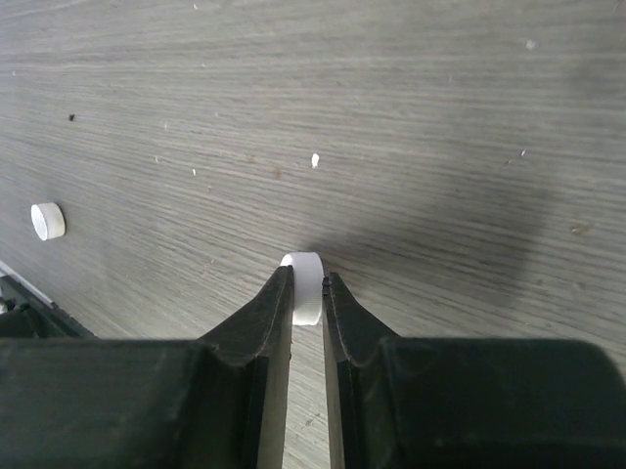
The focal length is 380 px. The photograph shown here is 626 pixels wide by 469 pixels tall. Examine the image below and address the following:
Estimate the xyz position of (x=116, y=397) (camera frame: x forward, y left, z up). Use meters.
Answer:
(0.031, 0.016, -0.013)

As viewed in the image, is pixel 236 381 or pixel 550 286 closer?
pixel 236 381

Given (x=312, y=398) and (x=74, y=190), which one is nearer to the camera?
(x=312, y=398)

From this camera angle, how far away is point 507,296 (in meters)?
0.123

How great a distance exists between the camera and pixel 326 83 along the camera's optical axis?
5.72 inches

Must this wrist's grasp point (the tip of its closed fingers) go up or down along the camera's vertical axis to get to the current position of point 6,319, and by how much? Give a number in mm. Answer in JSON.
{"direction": "down", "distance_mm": 67}

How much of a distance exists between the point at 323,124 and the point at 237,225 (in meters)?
0.072

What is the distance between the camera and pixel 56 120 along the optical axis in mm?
290

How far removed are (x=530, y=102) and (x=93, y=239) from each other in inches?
11.97

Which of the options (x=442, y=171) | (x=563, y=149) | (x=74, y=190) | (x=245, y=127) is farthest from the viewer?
(x=74, y=190)

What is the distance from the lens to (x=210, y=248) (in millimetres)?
210

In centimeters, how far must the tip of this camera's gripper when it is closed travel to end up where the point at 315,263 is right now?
0.8

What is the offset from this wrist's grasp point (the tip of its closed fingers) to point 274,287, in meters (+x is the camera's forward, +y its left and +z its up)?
(-0.027, 0.010, 0.001)

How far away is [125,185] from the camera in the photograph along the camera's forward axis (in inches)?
9.82

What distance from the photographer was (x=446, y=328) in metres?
0.139

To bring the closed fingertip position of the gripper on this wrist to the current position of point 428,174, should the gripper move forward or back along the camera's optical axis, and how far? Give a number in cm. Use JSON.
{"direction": "back", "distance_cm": 2.0}

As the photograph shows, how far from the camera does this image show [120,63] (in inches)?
8.75

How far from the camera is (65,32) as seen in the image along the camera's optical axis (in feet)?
0.829

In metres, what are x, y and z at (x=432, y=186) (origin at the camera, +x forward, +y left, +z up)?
(0.130, -0.040, 0.016)

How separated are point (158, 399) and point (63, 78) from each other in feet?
1.031

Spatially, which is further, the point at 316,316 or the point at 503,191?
the point at 316,316

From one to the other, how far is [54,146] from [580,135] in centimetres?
34.6

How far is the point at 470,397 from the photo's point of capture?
0.031 m

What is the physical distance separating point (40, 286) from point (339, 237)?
38.9cm

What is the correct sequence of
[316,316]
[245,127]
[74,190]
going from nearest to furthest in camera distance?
1. [316,316]
2. [245,127]
3. [74,190]

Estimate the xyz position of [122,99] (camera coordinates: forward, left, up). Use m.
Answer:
(0.229, 0.116, 0.081)

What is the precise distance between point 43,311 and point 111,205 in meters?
0.210
